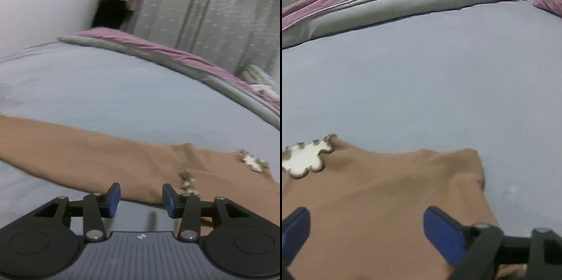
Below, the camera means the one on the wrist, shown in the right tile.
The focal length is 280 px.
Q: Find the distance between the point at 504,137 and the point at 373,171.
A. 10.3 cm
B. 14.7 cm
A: B
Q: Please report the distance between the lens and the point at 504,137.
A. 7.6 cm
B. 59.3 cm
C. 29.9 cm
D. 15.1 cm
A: C
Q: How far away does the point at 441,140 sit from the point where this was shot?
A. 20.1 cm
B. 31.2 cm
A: B
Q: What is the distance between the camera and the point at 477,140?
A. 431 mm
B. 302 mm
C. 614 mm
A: B
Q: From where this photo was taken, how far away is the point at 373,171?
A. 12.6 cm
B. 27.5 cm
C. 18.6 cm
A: B
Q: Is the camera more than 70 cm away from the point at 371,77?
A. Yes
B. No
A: B
